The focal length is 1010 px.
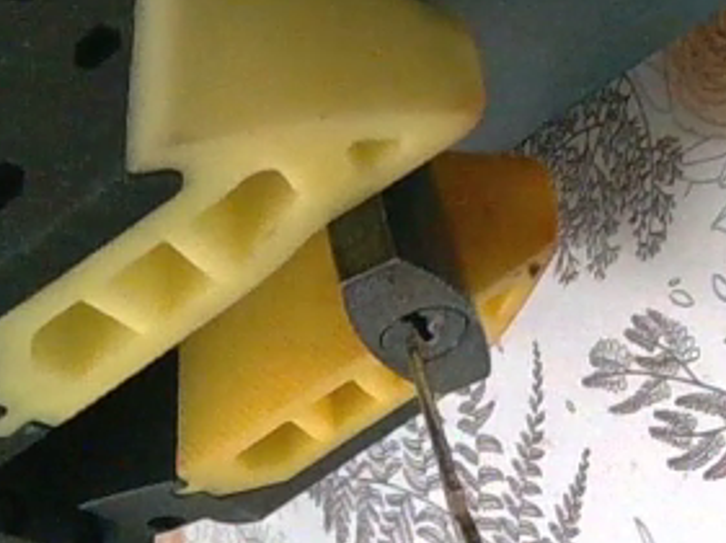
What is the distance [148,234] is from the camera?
103 millimetres

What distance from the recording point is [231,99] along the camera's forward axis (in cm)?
10.0

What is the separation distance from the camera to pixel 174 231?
10.5 cm

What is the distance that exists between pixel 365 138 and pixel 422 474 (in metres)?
0.167

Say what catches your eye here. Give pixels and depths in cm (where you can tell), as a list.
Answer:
- padlock [404,319]: 11.7 cm
- key [453,479]

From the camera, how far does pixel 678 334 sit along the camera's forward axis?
17.4 cm

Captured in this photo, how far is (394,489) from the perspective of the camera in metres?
0.277

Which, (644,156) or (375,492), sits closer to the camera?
(644,156)

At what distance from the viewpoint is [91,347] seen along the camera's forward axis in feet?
0.377

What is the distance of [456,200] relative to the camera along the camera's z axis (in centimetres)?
13.4

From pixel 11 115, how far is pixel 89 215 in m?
0.017

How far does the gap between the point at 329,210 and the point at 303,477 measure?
56mm

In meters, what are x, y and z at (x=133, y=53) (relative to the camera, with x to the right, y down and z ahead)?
(-0.023, -0.022, 0.103)

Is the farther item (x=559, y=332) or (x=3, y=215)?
(x=559, y=332)

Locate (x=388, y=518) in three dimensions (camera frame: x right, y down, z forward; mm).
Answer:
(8, 67, 279)

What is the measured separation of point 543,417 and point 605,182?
0.170 feet

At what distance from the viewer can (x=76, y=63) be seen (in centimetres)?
10.7

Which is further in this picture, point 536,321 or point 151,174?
point 536,321
